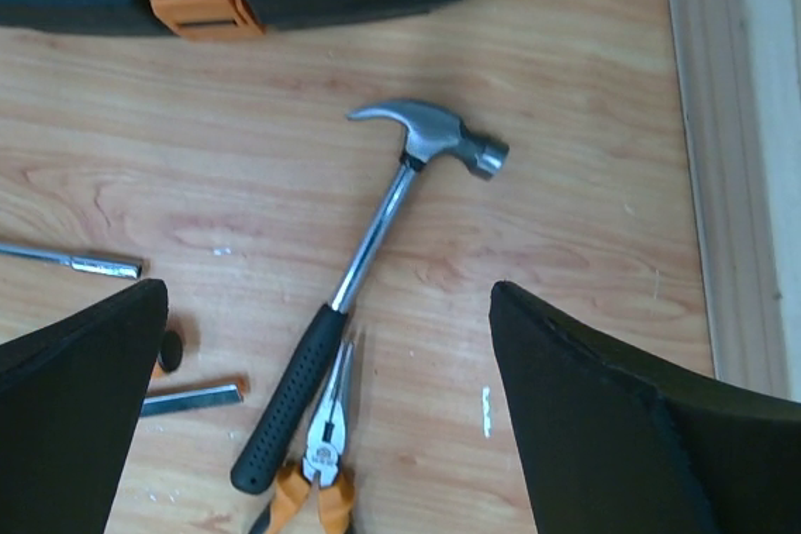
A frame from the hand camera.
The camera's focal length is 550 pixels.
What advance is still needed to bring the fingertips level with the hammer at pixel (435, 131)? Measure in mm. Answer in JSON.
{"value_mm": 109}
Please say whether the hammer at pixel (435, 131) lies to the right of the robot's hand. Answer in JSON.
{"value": true}
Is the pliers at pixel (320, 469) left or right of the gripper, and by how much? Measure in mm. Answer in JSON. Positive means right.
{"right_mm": -8}
